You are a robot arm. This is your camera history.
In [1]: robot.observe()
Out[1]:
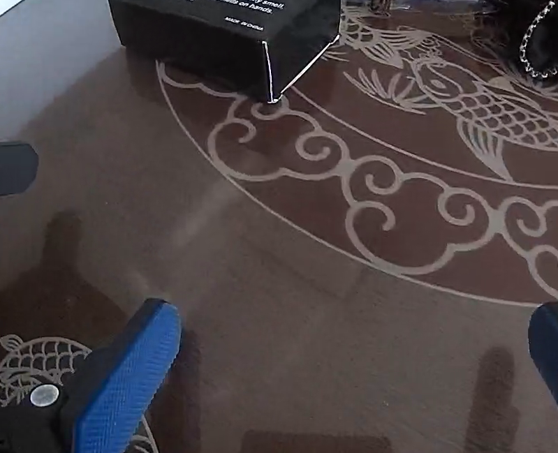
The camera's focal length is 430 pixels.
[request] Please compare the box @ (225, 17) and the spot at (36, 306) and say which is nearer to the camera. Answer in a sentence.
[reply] Of the box @ (225, 17) and the spot at (36, 306), the shallower in depth is the spot at (36, 306).
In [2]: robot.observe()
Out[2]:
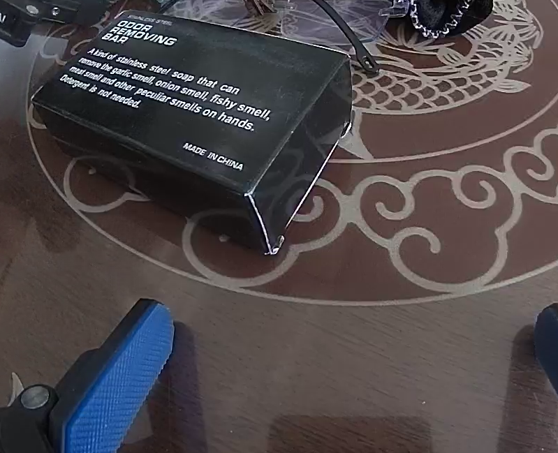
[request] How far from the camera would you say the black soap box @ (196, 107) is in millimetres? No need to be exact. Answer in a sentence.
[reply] From the viewpoint of this photo, the black soap box @ (196, 107) is 120 millimeters away.
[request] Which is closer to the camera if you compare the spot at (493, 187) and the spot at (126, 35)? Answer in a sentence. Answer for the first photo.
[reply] Measured from the camera, the closer of the spot at (493, 187) and the spot at (126, 35) is the spot at (493, 187).
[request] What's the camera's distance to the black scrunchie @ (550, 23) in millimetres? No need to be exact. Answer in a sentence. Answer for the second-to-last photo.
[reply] Along the camera's viewing axis, the black scrunchie @ (550, 23) is 160 millimeters out.
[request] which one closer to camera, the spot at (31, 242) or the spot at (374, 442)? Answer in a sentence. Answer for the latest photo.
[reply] The nearer to the camera, of the spot at (31, 242) and the spot at (374, 442), is the spot at (374, 442).
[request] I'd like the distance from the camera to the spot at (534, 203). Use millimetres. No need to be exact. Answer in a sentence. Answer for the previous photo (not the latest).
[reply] The spot at (534, 203) has a depth from the camera of 146 millimeters.
